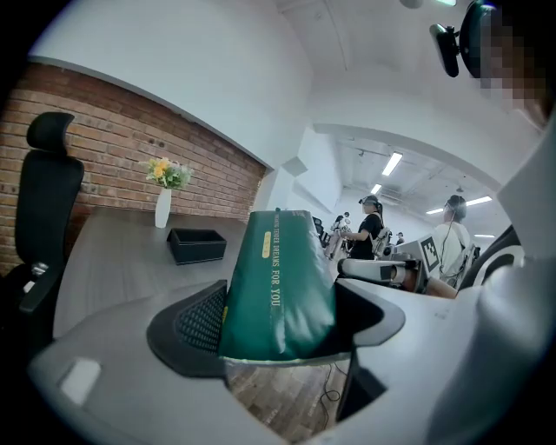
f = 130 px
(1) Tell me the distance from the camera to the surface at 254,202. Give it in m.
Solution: about 1.50 meters
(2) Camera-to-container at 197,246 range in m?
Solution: about 0.41 meters
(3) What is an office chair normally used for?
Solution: It is used for sitting on, usually while working at a desk.
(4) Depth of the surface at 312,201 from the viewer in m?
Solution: about 3.07 meters
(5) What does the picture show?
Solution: A gripper holds a green package above a gray table, with people, an office chair and a brick wall in the background.
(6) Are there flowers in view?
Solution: Yes, there are flowers on the table.
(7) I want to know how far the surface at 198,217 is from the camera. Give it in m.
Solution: about 0.93 meters
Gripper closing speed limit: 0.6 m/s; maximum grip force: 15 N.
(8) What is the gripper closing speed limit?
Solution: The gripper closing speed limit is 0.6 m/s.
